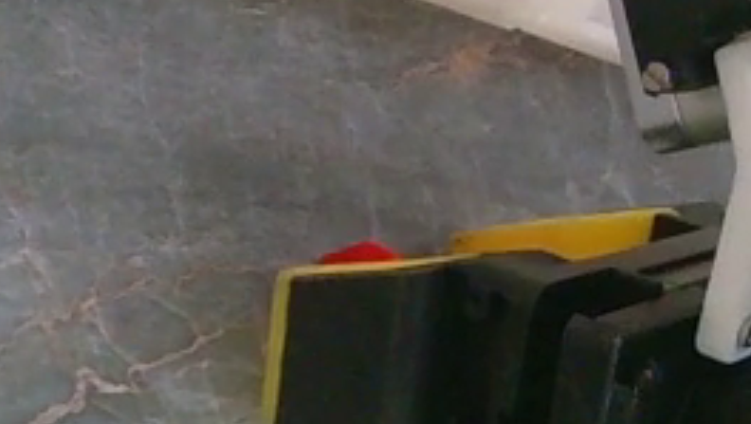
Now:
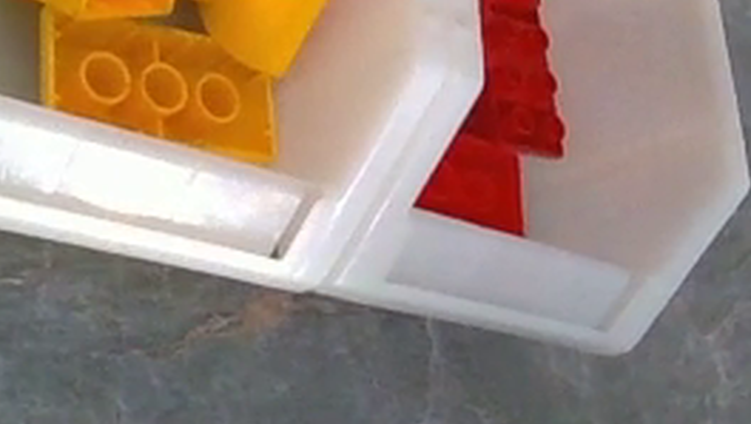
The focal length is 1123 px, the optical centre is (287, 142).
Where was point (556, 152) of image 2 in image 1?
out of view
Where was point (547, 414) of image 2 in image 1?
[715, 179]
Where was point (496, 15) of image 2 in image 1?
out of view
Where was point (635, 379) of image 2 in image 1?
out of view
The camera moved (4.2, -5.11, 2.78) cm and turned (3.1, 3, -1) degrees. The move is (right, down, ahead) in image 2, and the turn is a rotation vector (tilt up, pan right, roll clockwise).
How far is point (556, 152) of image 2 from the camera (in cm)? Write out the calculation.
Match in image 1: out of view, so can't triangulate
Estimated depth ≈ 36.8 cm
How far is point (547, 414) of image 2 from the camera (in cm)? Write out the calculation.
Match in image 1: (715, 179)
Lens distortion: small
Without the rotation = (715, 179) rotated by (-3.1, -3, 1) degrees = (649, 246)
Disparity in y = 246 - 414 = -168 px
Pixels from centre = 246 - 142 = 104 px
Depth = (focal length × move down - pixels from centre × move ahead) / disparity = (1123 × (-5.11) - 104 × 2.78) / (-168) = (-5738.53 - 289.12) / (-168) = -6027.65 / (-168) = 35.9 cm
